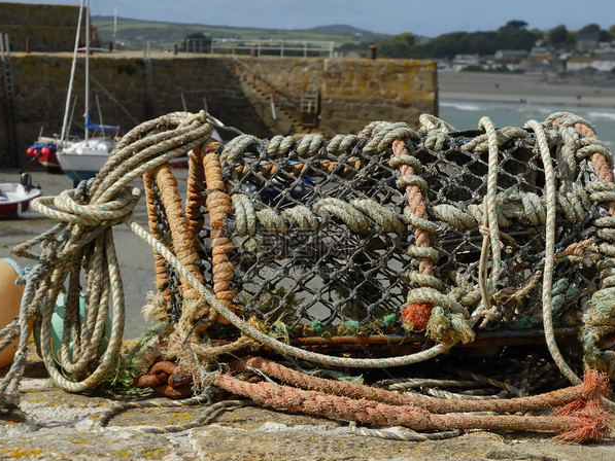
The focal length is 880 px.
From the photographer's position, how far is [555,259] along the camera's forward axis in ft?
11.9

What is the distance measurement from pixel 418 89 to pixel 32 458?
26.9 metres

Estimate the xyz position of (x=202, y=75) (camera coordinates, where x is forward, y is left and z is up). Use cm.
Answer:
(2947, 353, 521)

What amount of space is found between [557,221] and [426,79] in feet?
84.4

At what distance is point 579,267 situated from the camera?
3761 mm

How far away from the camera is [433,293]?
346 centimetres

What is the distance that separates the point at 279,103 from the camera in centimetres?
2938

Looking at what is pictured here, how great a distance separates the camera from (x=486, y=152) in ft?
12.5

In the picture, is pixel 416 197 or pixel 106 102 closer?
pixel 416 197

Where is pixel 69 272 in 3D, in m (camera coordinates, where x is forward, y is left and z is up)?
(3.69, 1.01, -0.18)

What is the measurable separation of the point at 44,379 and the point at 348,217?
1545 millimetres

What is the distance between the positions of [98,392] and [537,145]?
7.07 feet

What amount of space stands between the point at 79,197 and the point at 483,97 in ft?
255

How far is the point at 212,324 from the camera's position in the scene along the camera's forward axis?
3561 mm

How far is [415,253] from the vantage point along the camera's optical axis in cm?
350

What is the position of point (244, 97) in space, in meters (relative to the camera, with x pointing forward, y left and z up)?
(29.51, 2.11, 4.48)

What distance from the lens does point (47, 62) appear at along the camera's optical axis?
26866 millimetres

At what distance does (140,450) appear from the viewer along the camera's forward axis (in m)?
2.84

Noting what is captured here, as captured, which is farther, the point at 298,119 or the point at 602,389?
the point at 298,119

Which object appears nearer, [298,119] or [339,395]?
[339,395]

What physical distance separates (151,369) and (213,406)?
402 mm
